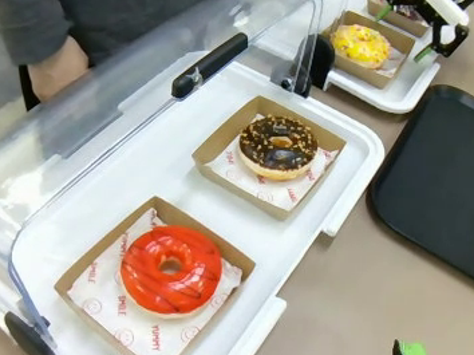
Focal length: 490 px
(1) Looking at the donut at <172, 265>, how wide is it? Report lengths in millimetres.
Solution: roughly 88 mm
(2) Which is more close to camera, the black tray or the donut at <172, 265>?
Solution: It looks like the donut is nearer.
